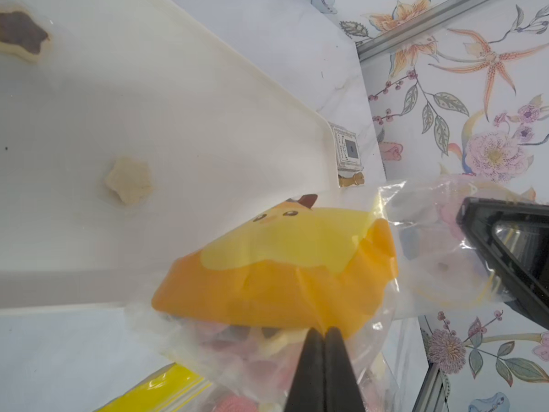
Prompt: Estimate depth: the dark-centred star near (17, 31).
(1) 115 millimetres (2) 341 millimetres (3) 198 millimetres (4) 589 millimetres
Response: 3

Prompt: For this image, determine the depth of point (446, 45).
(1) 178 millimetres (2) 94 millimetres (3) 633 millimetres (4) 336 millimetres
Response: 3

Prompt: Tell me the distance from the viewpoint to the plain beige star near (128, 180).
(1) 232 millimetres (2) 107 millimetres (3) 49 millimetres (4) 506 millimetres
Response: 1

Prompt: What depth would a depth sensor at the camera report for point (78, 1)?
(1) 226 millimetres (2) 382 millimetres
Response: 1

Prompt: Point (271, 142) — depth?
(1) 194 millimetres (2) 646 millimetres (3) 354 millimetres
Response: 3

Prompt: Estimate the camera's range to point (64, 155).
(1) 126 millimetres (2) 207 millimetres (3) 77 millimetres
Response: 2

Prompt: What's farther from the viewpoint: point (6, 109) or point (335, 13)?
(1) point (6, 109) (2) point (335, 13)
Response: 2

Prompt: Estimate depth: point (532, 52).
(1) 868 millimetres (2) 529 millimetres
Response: 2

